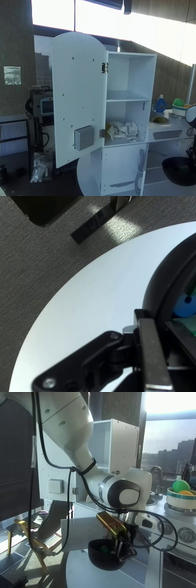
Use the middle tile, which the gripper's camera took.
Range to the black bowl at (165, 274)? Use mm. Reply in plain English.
The camera is separated from the black bowl at (165, 274) by 137 mm.

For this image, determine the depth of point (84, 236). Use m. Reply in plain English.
The depth of point (84, 236) is 1.099 m.

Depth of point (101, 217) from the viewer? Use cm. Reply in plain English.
The depth of point (101, 217) is 107.1 cm.

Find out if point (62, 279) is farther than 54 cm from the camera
yes

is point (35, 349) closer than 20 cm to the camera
no

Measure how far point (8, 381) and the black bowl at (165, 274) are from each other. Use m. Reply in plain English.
The black bowl at (165, 274) lies at a distance from point (8, 381) of about 1.491 m.

